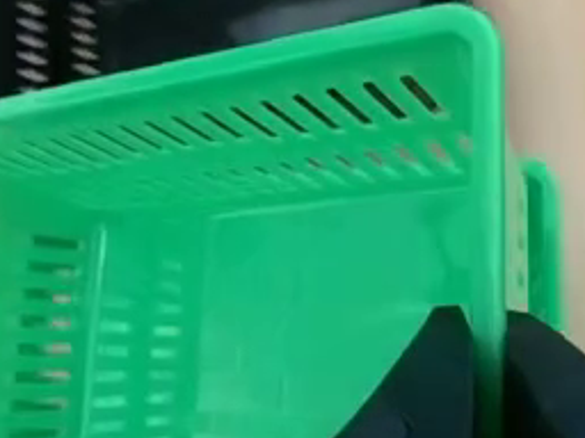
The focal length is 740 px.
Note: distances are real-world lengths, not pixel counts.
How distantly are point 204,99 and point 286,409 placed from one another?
7.3 centimetres

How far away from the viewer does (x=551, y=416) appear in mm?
70

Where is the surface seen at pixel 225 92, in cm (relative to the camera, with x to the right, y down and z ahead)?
(-1.1, -2.2, 13.2)

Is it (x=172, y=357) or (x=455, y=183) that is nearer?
(x=455, y=183)

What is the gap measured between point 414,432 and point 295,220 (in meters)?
0.111

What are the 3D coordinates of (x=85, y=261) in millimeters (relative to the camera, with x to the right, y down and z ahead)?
(-50, 10, 195)

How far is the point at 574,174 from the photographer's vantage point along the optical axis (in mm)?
241

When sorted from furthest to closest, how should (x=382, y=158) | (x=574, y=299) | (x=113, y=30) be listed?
(x=113, y=30)
(x=574, y=299)
(x=382, y=158)

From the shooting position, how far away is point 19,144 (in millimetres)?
162

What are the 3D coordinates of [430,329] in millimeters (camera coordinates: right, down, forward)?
(18, 14, 95)

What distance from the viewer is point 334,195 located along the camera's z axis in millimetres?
169

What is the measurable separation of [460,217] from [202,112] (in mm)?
57

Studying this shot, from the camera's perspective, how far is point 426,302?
0.155m

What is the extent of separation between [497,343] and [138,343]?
117 millimetres

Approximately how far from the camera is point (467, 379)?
7.9 centimetres

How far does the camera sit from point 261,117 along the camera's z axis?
13.8 centimetres

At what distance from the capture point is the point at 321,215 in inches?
6.80

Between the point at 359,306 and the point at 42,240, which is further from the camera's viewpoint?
the point at 42,240

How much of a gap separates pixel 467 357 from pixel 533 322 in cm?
1.6

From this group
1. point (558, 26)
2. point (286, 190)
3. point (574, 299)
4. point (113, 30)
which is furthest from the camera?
point (113, 30)

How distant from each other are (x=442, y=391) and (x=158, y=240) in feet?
0.415

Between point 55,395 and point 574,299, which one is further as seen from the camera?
point 574,299

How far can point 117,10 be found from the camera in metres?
0.319
